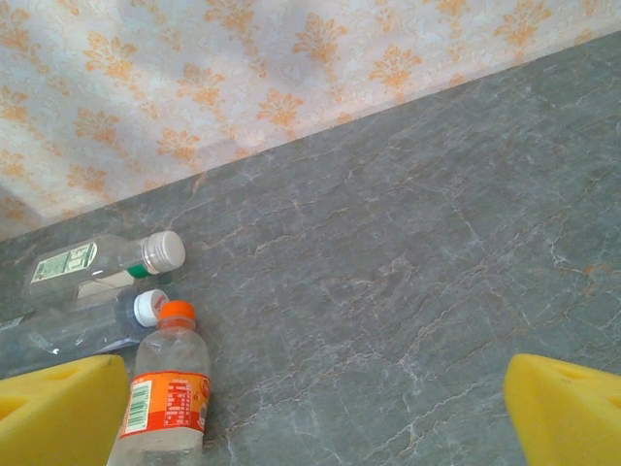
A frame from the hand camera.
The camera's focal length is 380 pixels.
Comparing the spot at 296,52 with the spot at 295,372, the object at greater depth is the spot at 296,52.
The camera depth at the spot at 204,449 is 0.290 m.
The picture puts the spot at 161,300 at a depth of 0.355 m.
